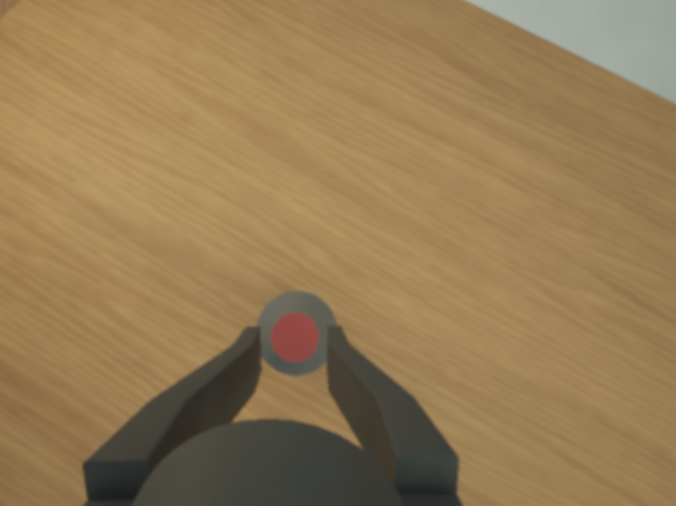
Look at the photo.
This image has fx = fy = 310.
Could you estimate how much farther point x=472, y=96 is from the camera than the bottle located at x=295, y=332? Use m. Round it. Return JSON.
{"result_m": 0.25}
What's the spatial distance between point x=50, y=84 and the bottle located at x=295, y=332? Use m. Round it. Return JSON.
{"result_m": 0.49}
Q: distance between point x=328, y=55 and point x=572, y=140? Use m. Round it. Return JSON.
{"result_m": 0.36}
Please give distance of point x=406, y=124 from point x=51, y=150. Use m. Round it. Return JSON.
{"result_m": 0.46}
